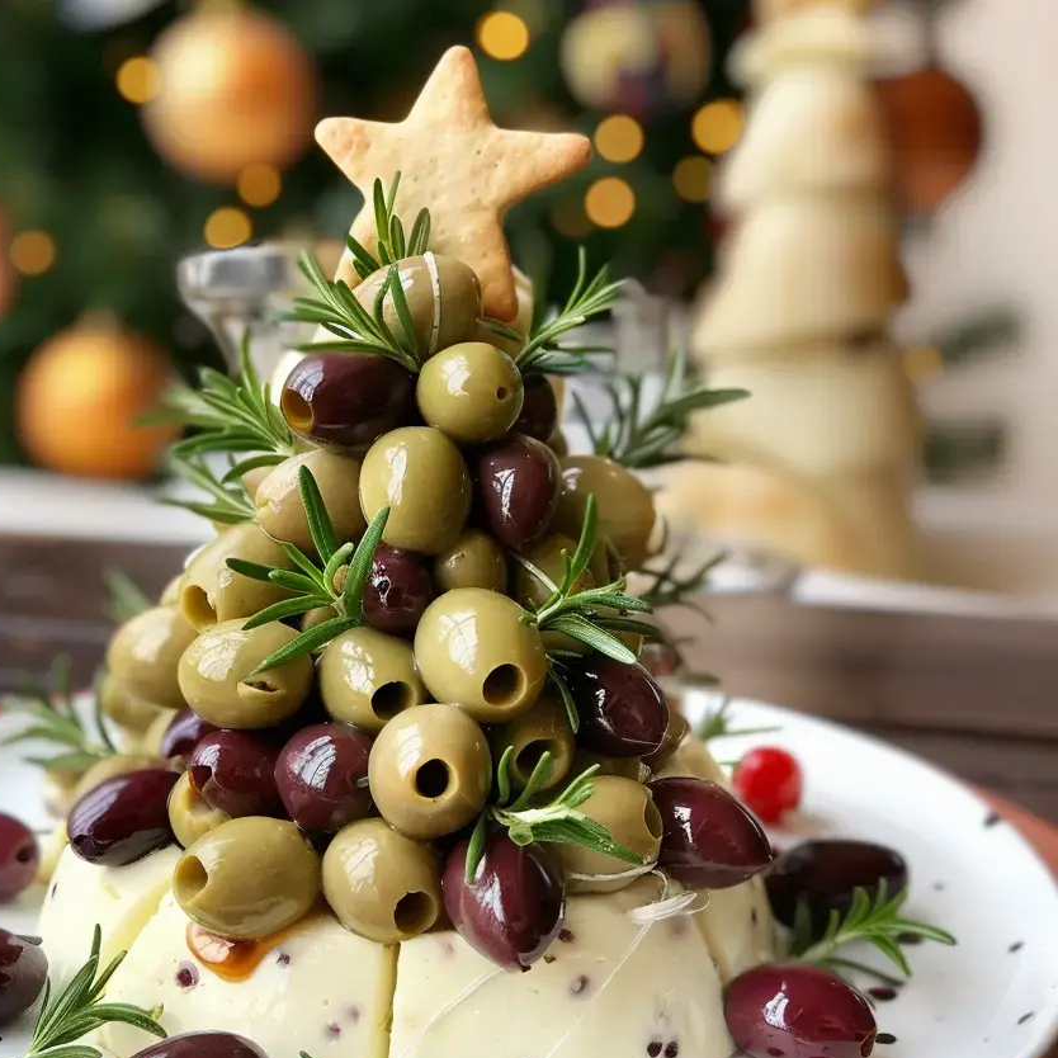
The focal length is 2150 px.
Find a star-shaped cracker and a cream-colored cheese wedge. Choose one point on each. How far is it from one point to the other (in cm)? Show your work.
Star-shaped cracker: pixel (452, 173), depth ~ 34.1 cm
Cream-colored cheese wedge: pixel (562, 1014), depth ~ 31.6 cm
Difference in the image plane ~ 13.0 cm
Depth difference = 34.1 - 31.6 = 2.5 cm
Distance = sqrt(difference in the image plane**2 + depth difference**2) = sqrt(13.0**2 + 2.5**2) = 13.2 cm
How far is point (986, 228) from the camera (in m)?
1.088
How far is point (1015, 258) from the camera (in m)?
1.089
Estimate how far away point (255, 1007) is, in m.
0.316
